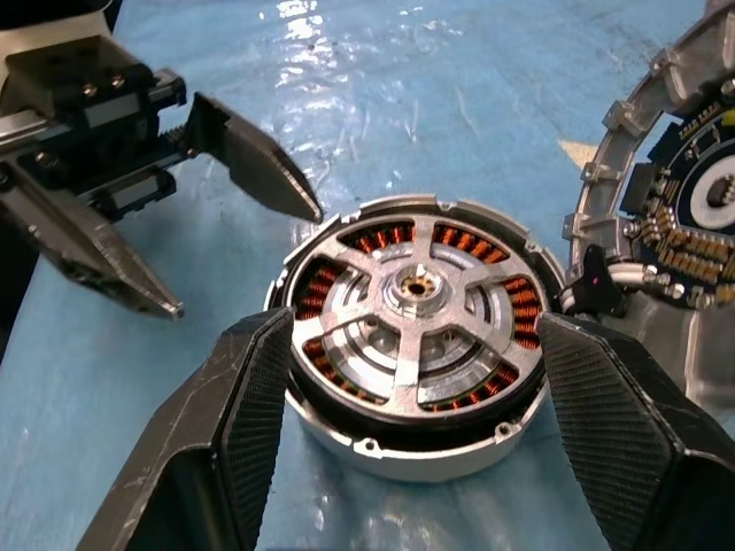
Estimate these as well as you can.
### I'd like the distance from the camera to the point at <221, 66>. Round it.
Approximately 34 cm

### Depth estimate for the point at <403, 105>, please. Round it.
Approximately 27 cm

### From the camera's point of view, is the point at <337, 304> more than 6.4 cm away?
Yes

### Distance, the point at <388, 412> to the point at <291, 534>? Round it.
Approximately 5 cm

